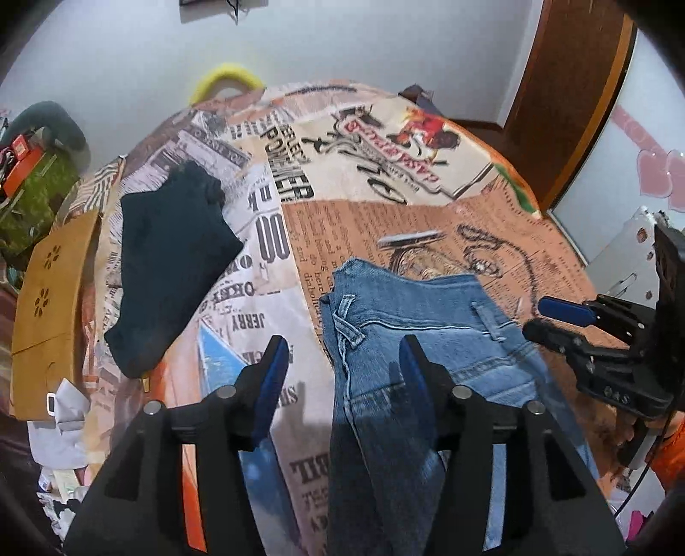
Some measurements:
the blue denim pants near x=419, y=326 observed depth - 7.3 inches
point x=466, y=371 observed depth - 6.4 inches
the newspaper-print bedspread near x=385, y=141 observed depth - 18.9 inches
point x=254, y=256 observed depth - 9.8 inches
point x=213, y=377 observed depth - 7.0 inches
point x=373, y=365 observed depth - 6.1 inches
